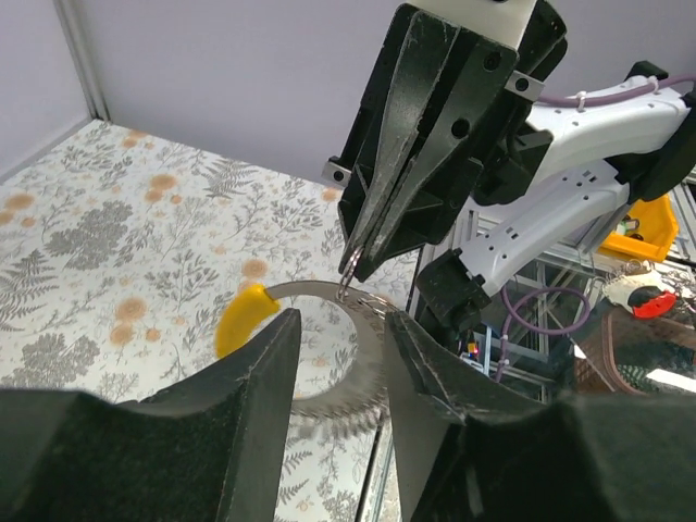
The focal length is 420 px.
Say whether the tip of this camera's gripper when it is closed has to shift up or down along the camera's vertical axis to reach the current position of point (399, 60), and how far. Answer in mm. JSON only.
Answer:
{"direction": "up", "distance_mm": 110}

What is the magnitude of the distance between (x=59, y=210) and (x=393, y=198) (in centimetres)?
70.9

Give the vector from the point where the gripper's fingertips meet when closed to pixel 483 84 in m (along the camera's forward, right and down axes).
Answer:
(0.034, 0.062, -0.098)

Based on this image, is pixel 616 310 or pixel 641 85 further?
pixel 616 310

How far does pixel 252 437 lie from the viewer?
0.08 meters

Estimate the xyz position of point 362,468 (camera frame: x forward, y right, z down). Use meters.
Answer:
(0.489, 0.014, 0.234)

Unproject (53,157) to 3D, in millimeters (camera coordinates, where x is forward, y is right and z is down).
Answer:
(766, -544, -201)

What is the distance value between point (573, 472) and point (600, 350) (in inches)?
37.63

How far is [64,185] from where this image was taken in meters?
0.72

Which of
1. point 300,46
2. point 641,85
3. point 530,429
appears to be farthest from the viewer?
point 300,46

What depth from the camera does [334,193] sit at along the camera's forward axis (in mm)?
810

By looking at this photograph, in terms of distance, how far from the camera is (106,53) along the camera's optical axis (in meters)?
0.80

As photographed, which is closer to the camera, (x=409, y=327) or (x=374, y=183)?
(x=409, y=327)

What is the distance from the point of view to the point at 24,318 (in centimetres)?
55.0

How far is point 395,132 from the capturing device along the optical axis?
18.2 centimetres

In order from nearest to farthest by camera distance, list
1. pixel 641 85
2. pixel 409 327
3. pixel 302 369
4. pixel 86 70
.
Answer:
pixel 409 327, pixel 641 85, pixel 302 369, pixel 86 70

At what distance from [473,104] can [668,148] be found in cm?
35.9

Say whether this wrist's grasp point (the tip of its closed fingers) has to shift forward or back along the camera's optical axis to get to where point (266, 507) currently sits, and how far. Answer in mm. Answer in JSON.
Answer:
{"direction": "back", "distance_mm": 56}

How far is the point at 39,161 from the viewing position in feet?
2.46

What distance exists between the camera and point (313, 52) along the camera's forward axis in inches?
27.56

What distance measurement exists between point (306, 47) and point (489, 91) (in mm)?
604

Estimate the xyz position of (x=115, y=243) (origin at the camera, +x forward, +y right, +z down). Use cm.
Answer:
(65.4, -36.6, -3.7)

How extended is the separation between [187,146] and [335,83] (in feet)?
1.21

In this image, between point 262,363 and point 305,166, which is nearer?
point 262,363

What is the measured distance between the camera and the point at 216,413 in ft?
0.20

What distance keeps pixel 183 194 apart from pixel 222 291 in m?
0.23

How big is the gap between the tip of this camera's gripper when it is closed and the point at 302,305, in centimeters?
48.5
